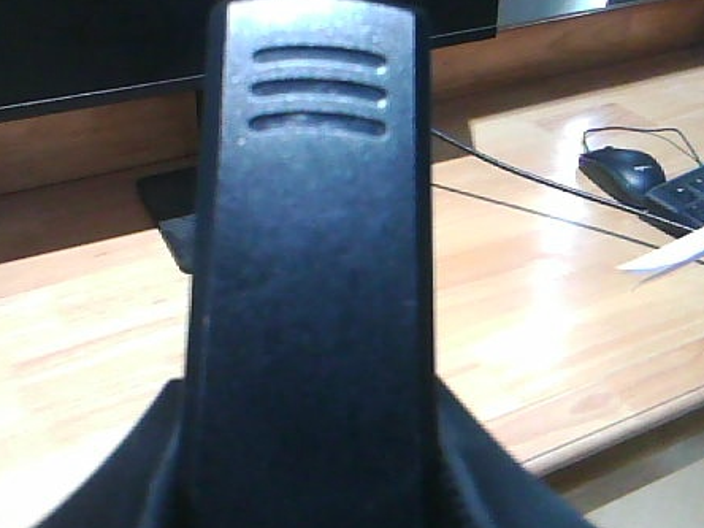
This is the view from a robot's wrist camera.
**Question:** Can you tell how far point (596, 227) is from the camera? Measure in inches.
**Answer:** 29.7 in.

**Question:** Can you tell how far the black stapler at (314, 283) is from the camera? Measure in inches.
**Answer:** 3.8 in.

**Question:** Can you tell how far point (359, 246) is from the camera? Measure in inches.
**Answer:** 3.9 in.

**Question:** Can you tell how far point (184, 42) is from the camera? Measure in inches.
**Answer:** 23.8 in.

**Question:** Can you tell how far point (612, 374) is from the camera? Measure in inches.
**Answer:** 23.3 in.

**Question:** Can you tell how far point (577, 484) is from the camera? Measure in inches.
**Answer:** 22.8 in.

